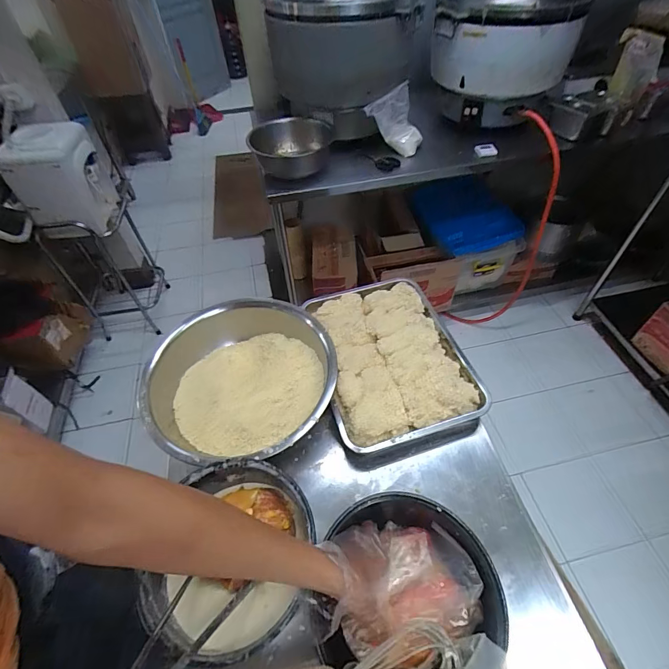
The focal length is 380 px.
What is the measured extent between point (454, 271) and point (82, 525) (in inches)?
62.76

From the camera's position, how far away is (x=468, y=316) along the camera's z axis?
5.956ft

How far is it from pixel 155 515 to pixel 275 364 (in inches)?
18.19

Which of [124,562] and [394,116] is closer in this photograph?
[124,562]

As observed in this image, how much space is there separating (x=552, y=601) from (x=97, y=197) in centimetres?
180.3

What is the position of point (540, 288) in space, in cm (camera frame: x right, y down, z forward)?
(104.2, -23.3, 190.6)

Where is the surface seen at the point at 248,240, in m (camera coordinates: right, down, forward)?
(-0.508, -0.557, 2.233)

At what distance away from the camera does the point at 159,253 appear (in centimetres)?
222.2

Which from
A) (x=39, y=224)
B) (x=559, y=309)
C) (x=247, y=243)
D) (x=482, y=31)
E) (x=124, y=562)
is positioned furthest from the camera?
(x=247, y=243)

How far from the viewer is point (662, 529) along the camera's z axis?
124.5 cm

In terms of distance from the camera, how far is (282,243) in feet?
5.896

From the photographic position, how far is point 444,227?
161.8 centimetres

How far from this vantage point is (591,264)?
1.813m

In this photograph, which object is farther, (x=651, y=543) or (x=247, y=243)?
(x=247, y=243)

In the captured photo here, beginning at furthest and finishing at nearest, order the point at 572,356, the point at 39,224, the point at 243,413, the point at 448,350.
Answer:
1. the point at 572,356
2. the point at 39,224
3. the point at 448,350
4. the point at 243,413

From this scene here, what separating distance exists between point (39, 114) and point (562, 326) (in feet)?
7.959

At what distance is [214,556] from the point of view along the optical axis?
34.4 centimetres

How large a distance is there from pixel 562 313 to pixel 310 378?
5.285 ft

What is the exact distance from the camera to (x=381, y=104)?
3.832 feet

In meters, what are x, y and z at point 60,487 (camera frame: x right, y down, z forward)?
(-0.195, 0.109, 0.268)

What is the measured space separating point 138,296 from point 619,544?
2.124 m

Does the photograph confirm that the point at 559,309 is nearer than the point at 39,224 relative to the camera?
No

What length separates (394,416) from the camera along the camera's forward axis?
0.653 m
